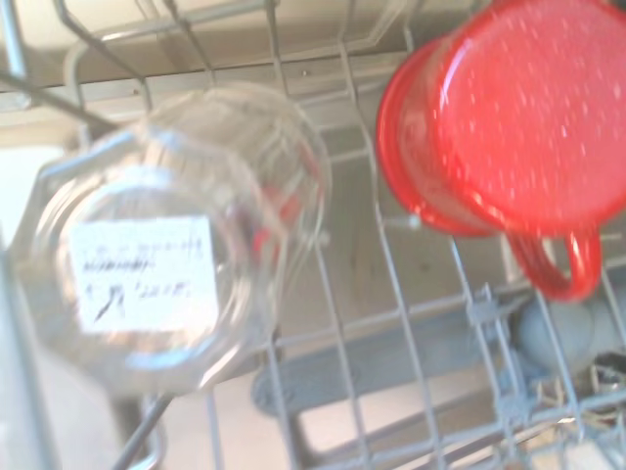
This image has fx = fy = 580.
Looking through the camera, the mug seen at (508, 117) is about 192 mm away.
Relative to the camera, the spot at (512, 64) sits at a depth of 191 mm.
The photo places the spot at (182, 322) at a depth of 144 mm.
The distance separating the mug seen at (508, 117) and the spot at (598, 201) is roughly 41 mm.
